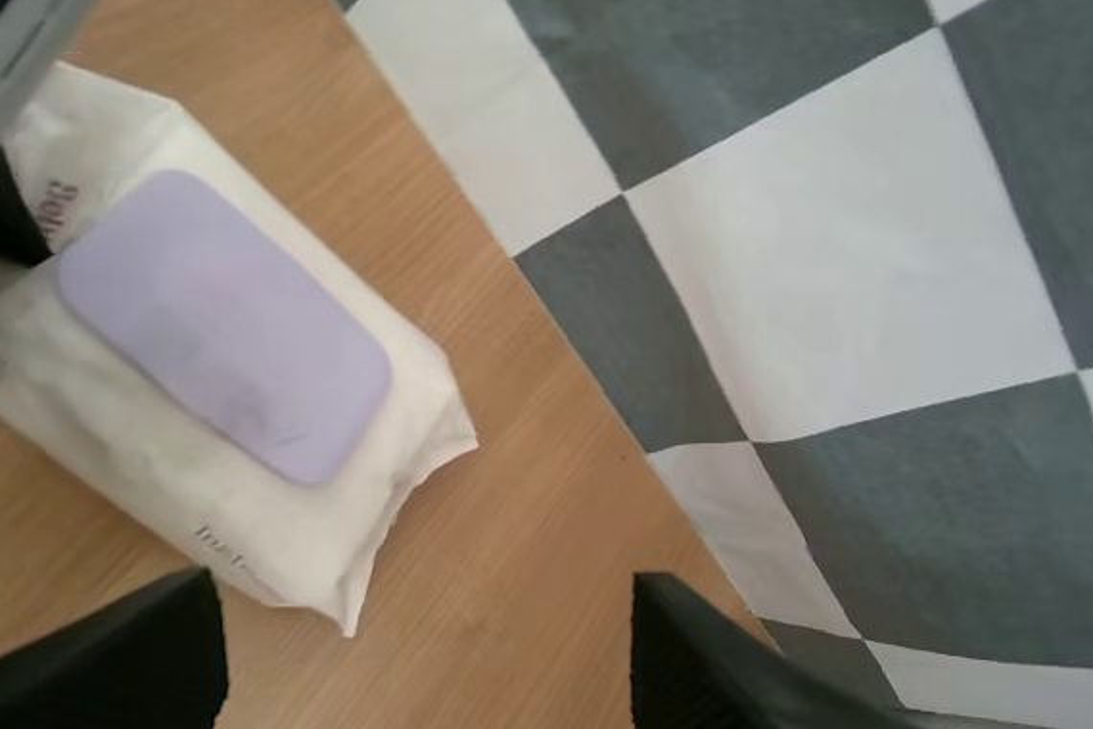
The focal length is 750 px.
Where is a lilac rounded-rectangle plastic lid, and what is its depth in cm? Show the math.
Position in the image: (175, 277)
Opposite edges: (104, 217), (359, 438)
Size in the image = √((359 - 104)² + (438 - 217)²) = 337 px
True size ≈ 11.0 cm
Depth = focal length × true size / size in the image = 750 × 11.0 / 337 = 24.5 cm
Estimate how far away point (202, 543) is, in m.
0.256
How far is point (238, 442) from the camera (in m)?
0.247
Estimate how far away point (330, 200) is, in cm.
36.9
